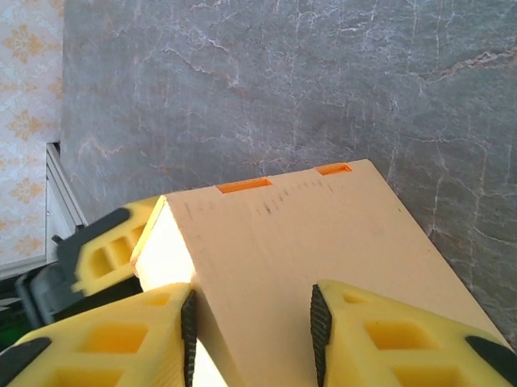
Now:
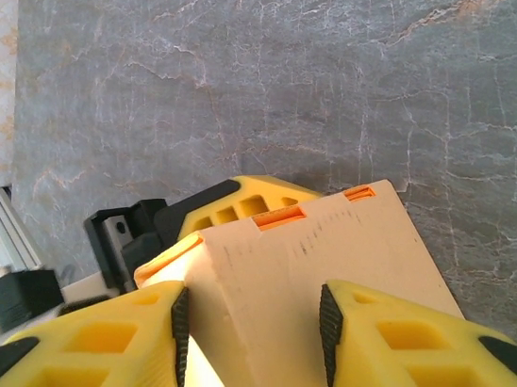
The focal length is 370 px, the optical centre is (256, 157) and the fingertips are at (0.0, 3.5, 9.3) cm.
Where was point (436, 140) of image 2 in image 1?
[467, 193]
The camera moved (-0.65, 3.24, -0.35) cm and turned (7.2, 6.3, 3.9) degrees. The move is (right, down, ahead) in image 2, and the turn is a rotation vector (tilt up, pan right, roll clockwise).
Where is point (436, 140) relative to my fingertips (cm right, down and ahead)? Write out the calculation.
In image 1: (467, 193)
Lens distortion: small
With the camera's turn undone = (467, 193) rotated by (-7.2, -6.3, -3.9) degrees = (423, 225)
Shift in y = 225 - 140 = 85 px
Pixels from centre = 225 - 157 = 68 px
Depth = (focal length * move down - pixels from centre * move ahead) / shift = (370 * 3.24 - 68 * (-0.35)) / 85 = (1198.8 - (-23.8)) / 85 = 1222.6 / 85 = 14.4 cm
Right of the camera = (x - centre x) * depth / focal length = (436 - 256) * 14.4 / 370 = 7.0 cm
Down from the camera = (y - centre y) * depth / focal length = (140 - 157) * 14.4 / 370 = -0.7 cm
Offset = (right, down, depth) - fingertips = (7.0, -0.7, 14.4) - (0.0, 3.5, 9.3) = (7.0, -4.2, 5.1) cm
Is that point where the fingertips would close? no
